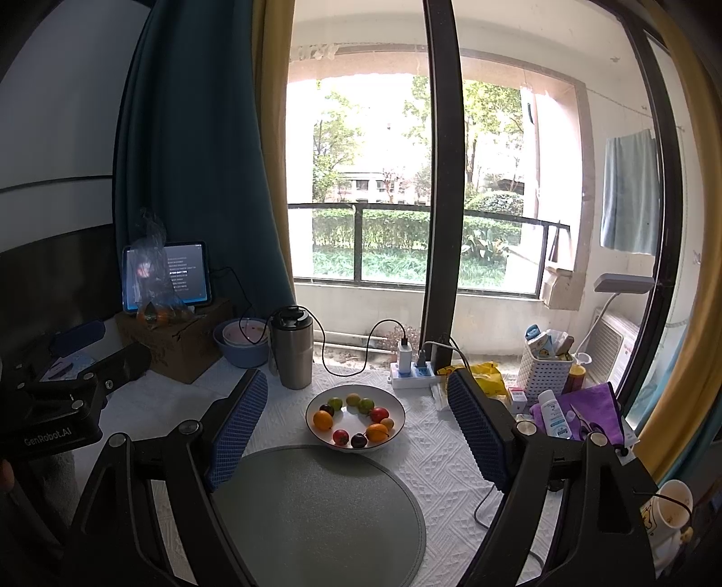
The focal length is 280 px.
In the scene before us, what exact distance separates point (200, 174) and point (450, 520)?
0.881m

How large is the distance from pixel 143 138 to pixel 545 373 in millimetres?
1123

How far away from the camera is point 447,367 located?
1.820ft

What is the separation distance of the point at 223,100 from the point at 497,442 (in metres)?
0.759

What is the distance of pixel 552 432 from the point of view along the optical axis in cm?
34.0

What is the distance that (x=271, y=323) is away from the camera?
52.9cm

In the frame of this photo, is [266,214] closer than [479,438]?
No

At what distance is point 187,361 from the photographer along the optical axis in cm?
51.8

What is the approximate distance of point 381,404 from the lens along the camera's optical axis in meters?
0.509

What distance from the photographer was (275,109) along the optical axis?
0.426 m

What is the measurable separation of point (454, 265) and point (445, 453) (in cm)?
41.2

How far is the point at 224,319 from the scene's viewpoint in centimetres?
66.3

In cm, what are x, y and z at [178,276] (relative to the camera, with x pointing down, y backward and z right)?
(-5.2, -60.6, -45.9)

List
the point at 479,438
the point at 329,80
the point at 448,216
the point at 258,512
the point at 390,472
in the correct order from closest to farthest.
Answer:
the point at 479,438
the point at 258,512
the point at 390,472
the point at 448,216
the point at 329,80

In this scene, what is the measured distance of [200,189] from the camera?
615 millimetres

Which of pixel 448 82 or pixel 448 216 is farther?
pixel 448 216

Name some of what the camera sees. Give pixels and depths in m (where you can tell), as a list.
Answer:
- power strip (413, 375): 0.582 m
- mug (668, 515)
- round grey mat (316, 510): 0.290 m
- white bowl (394, 407): 0.490 m
- steel tumbler (293, 348): 0.532 m

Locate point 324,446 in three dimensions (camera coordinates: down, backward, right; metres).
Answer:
(0.248, -0.414, -0.055)
